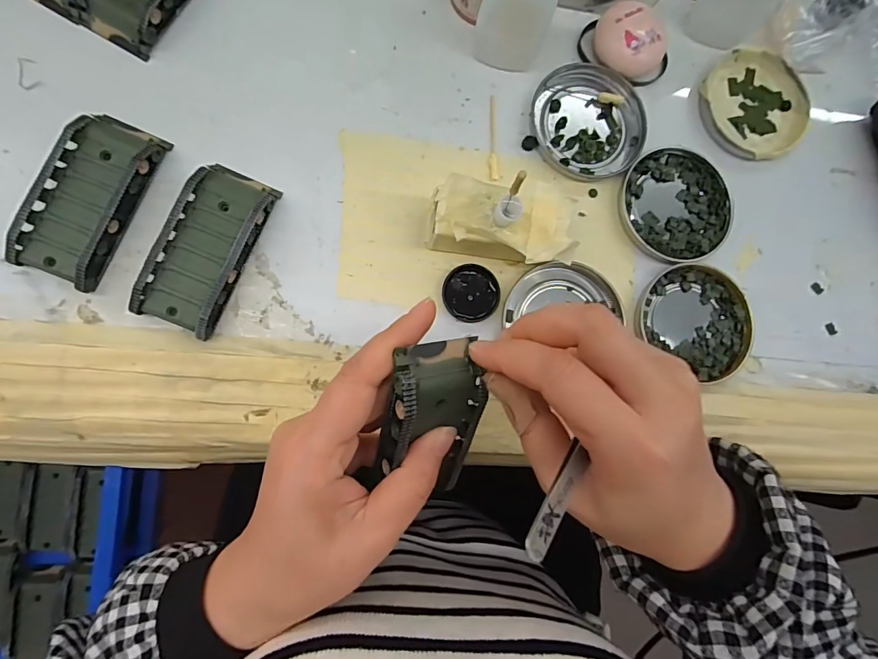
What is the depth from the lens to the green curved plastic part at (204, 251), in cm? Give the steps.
Edge pixels: (239, 174), (166, 321)
Real size across the view ≈ 9.4 cm
Size in pixels = sqrt((239 - 166)^2 + (321 - 174)^2) = 164 px
Focal length ≈ 440 px
Depth = focal length * real size / size in pixels = 440 * 9.4 / 164 = 25.2 cm
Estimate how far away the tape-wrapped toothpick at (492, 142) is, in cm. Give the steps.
Edge pixels: (490, 96), (495, 181)
Real size across the view ≈ 5.7 cm
Size in pixels = sqrt((495 - 490)^2 + (181 - 96)^2) = 85 px
Depth = focal length * real size / size in pixels = 440 * 5.7 / 85 = 29.5 cm
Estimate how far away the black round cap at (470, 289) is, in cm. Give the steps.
Edge pixels: (470, 263), (470, 323)
Real size across the view ≈ 3.7 cm
Size in pixels = 323 - 263 = 60 px
Depth = focal length * real size / size in pixels = 440 * 3.7 / 60 = 27.1 cm
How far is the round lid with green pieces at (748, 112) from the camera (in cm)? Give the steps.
Edge pixels: (756, 49), (756, 161)
Real size across the view ≈ 8.0 cm
Size in pixels = 161 - 49 = 112 px
Depth = focal length * real size / size in pixels = 440 * 8.0 / 112 = 31.4 cm
